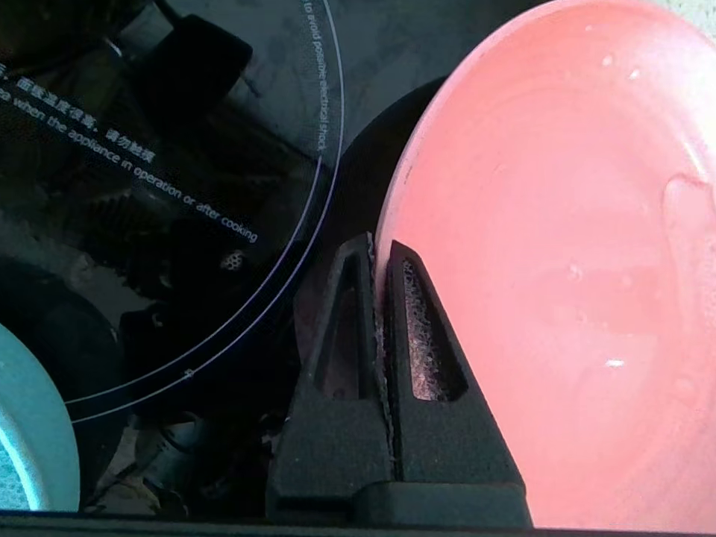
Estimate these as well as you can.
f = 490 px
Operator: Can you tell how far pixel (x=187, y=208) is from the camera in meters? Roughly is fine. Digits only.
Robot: 0.15
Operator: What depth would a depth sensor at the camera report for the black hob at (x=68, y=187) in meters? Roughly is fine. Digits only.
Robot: 0.14
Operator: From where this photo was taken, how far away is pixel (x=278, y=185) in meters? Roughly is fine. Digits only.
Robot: 0.16
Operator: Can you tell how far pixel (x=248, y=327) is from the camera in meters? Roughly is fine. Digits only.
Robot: 0.16
